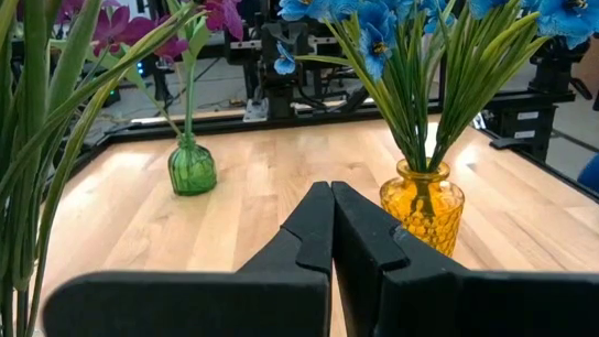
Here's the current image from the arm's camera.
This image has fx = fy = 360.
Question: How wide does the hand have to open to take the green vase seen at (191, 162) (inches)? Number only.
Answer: 2.5

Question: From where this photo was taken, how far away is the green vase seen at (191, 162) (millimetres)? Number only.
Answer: 505

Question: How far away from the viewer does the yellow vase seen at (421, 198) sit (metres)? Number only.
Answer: 0.304

